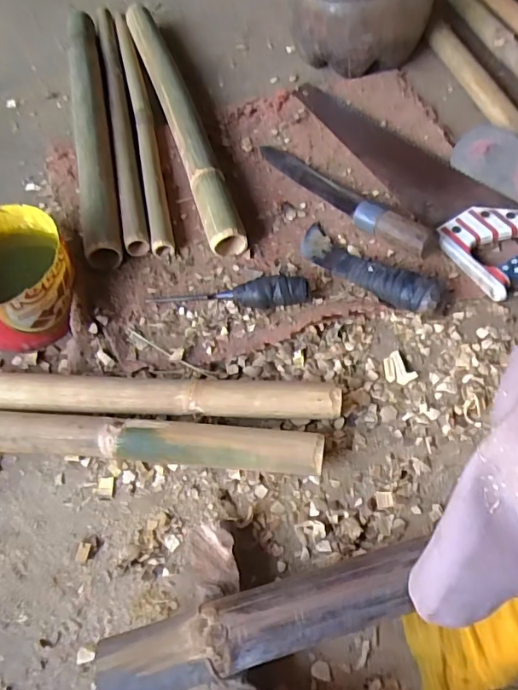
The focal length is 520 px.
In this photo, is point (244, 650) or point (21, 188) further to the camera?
point (21, 188)

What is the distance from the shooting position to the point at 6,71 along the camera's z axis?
942 millimetres

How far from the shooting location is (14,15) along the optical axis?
3.409 ft

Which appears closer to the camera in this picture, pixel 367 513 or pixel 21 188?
pixel 367 513

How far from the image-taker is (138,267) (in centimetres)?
68.4

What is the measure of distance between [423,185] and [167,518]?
530 mm

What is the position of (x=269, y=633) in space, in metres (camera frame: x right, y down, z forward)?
(0.008, 0.220, 0.404)

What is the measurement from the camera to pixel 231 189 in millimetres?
746

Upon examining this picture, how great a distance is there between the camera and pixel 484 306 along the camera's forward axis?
617 mm

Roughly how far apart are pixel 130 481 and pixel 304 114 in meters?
0.602

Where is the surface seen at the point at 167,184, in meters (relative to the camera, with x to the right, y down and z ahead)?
(-0.134, -0.237, 0.767)

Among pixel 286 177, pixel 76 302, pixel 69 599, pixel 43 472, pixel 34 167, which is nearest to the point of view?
pixel 69 599

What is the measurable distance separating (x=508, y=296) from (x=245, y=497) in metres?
0.379

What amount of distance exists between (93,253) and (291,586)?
451 mm

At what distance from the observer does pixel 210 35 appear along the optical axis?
1.003 metres

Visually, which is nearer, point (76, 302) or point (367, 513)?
point (367, 513)

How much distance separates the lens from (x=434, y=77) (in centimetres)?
84.5

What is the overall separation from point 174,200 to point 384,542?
526 millimetres

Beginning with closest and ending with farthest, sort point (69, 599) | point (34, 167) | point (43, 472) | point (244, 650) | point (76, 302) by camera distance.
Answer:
point (244, 650), point (69, 599), point (43, 472), point (76, 302), point (34, 167)

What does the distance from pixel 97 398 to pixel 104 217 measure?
0.252m

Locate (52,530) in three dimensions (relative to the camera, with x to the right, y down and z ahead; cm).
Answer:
(-20.4, 18.4, 52.5)

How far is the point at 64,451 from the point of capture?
54.0 cm

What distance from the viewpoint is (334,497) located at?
526mm
